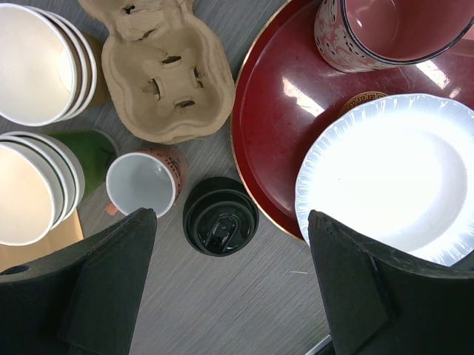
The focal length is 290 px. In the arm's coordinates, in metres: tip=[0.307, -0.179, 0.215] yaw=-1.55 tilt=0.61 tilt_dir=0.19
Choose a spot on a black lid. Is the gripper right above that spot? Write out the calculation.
Black lid: at (219, 214)
Where the gripper would land: (251, 149)
Offset right in the picture ≈ -0.030 m
Offset up in the picture ≈ -0.064 m
Picture right, in the arm's axes = (cos(yaw), sin(yaw)) = (cos(-1.55), sin(-1.55)) = (0.021, -1.000)
Picture up, in the arm's axes = (-sin(yaw), cos(yaw)) = (1.000, 0.021)
Move = offset right × picture right + offset up × picture up = -0.030 × (0.021, -1.000) + (-0.064) × (1.000, 0.021) = (-0.065, 0.029) m
Goal = tip + move = (0.307, -0.179) + (-0.065, 0.029) = (0.242, -0.150) m
Length of the move = √((-0.065)² + 0.029²) = 0.071 m
Lined up (within 0.02 m)? 0.071 ≥ 0.02, so no
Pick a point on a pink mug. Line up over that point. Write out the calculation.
Pink mug: at (346, 21)
Where the gripper would land: (251, 149)
Offset right in the picture ≈ 0.066 m
Offset up in the picture ≈ 0.106 m
Picture right, in the arm's axes = (cos(yaw), sin(yaw)) = (cos(-1.55), sin(-1.55)) = (0.021, -1.000)
Picture up, in the arm's axes = (-sin(yaw), cos(yaw)) = (1.000, 0.021)
Move = offset right × picture right + offset up × picture up = 0.066 × (0.021, -1.000) + 0.106 × (1.000, 0.021) = (0.107, -0.064) m
Goal = tip + move = (0.307, -0.179) + (0.107, -0.064) = (0.414, -0.243) m
Length of the move = √(0.107² + (-0.064)²) = 0.125 m
Lined up before the move (within 0.02 m)? 0.125 ≥ 0.02, so no
